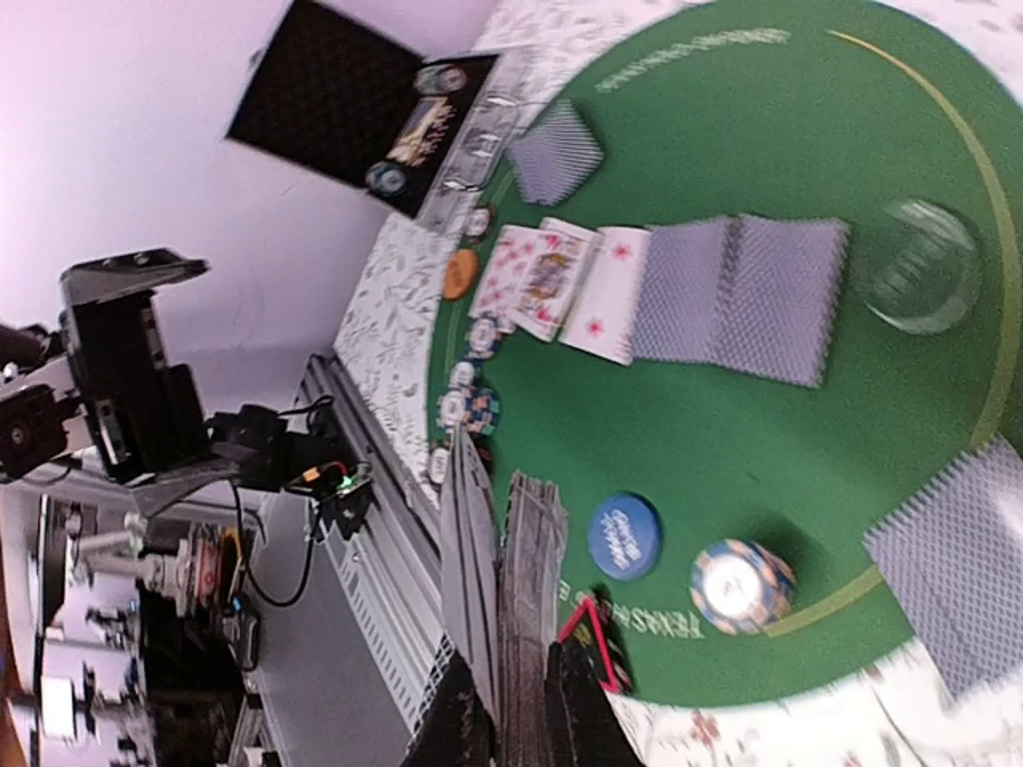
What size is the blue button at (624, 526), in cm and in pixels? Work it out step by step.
True span ≈ 4.8 cm
Edges: (624, 494), (624, 579)
Apparent span = 579 − 494 = 85 px
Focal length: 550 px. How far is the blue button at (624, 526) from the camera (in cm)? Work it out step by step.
Depth = focal length × true span ÷ apparent span = 550 × 4.8 ÷ 85 = 31.1 cm
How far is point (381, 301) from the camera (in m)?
0.616
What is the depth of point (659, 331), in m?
0.308
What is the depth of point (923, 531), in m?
0.176
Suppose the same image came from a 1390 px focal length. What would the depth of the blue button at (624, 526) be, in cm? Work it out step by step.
Depth = focal length × true span ÷ apparent span = 1390 × 4.8 ÷ 85 = 78.5 cm
